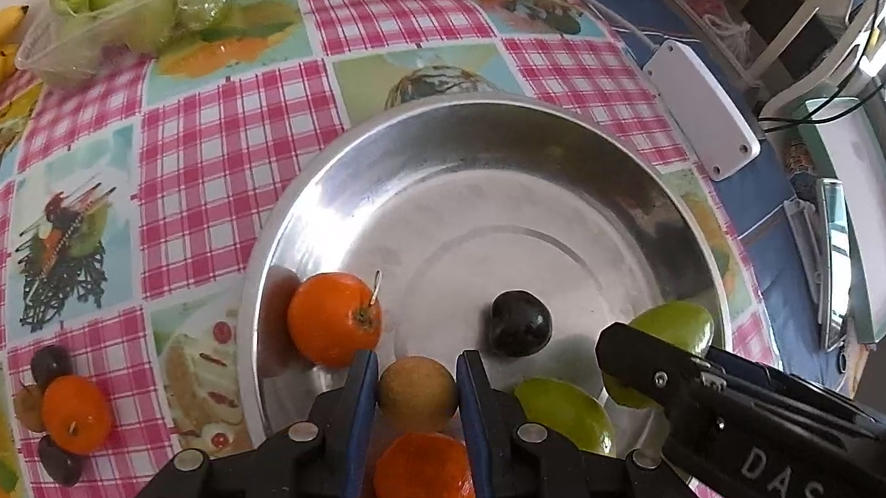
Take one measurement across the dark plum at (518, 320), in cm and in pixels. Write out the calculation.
Real span ≈ 2.9 cm
Edge pixels: (515, 358), (522, 290)
Span in pixels = √((522 - 515)² + (358 - 290)²) = 68 px
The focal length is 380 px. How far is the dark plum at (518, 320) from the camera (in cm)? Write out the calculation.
Depth = focal length · real span / span in pixels = 380 · 2.9 / 68 = 16.2 cm
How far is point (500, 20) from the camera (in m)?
0.247
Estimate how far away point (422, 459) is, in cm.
12.2
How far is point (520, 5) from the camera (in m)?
0.261
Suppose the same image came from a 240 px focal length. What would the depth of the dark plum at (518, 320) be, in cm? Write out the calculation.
Depth = focal length · real span / span in pixels = 240 · 2.9 / 68 = 10.2 cm
